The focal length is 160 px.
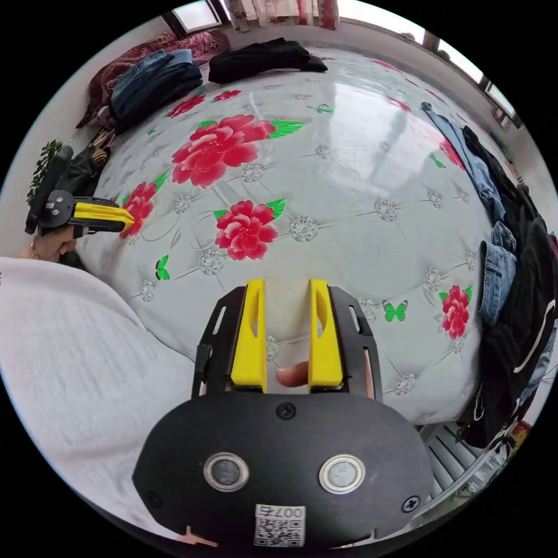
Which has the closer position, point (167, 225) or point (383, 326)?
point (383, 326)

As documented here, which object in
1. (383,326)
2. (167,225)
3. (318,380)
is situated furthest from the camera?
(167,225)

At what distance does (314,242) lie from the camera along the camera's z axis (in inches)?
6.28

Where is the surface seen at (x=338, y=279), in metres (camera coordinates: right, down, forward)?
(0.058, -0.006, 0.153)

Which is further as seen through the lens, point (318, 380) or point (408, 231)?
point (408, 231)

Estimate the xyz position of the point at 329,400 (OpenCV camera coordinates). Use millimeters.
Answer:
(17, 39, 46)

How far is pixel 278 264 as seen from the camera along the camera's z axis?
161 millimetres

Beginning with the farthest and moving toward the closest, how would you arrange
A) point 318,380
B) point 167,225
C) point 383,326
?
point 167,225 > point 383,326 > point 318,380

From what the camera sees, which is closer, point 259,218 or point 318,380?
point 318,380

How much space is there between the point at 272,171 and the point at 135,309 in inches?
10.44

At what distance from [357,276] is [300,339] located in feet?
0.278

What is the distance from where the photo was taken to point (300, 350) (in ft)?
0.492

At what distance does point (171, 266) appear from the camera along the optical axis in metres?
0.176

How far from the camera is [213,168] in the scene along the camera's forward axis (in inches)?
7.35

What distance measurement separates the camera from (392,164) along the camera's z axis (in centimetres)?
16.1

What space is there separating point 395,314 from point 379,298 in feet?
0.085

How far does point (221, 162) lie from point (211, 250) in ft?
0.452

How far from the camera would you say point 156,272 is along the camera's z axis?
17.8cm

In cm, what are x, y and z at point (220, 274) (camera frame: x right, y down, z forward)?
(-6.3, -1.1, 16.7)

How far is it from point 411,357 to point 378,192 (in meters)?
0.198

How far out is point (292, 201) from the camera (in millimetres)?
167

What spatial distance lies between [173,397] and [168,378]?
2.8cm

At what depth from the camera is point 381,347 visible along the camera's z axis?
0.141 meters
